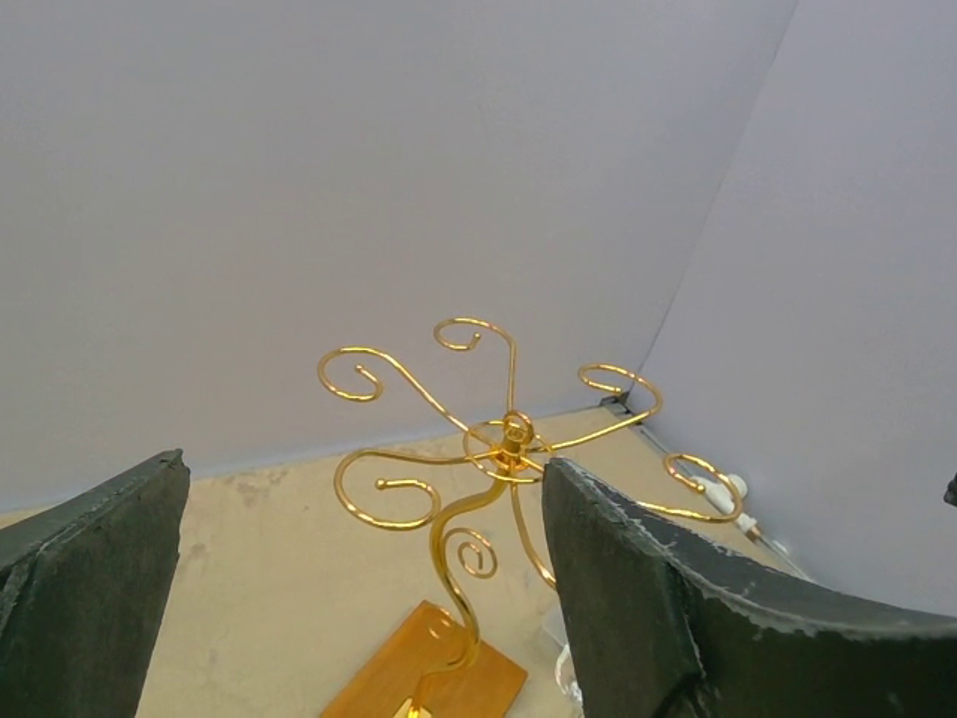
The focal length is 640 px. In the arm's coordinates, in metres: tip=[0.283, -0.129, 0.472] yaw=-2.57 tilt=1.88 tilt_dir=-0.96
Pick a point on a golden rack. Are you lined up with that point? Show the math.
Golden rack: pixel (510, 456)
Where the gripper would land if it went straight down: below the picture
Gap right in the picture ~ 0.095 m
Gap up in the picture ~ 0.184 m
Picture right, in the arm's axes = (cos(yaw), sin(yaw)) = (cos(-2.57), sin(-2.57)) = (-0.841, -0.541)
Picture up, in the arm's axes = (-sin(yaw), cos(yaw)) = (0.541, -0.841)
Move = gap right * picture right + gap up * picture up = 0.095 * (-0.841, -0.541) + 0.184 * (0.541, -0.841) = (0.020, -0.206) m
Goal = tip + move = (0.283, -0.129) + (0.020, -0.206) = (0.303, -0.335) m
Distance to move = sqrt(0.020**2 + (-0.206)**2) = 0.207 m
Lined up (within 0.02 m)? 0.207 >= 0.02, so no
